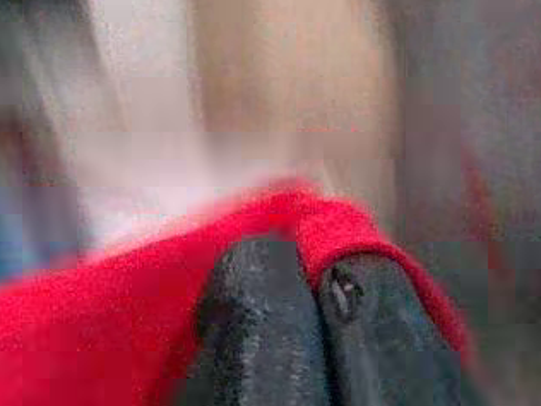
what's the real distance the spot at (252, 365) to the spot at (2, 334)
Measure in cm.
6.0 cm

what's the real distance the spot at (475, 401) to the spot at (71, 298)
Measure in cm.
6.5 cm

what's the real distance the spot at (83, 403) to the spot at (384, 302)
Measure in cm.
5.3 cm

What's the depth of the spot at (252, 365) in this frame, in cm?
6.4 cm

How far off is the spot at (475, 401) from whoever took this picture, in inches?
2.6 in

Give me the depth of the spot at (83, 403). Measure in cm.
10.3 cm

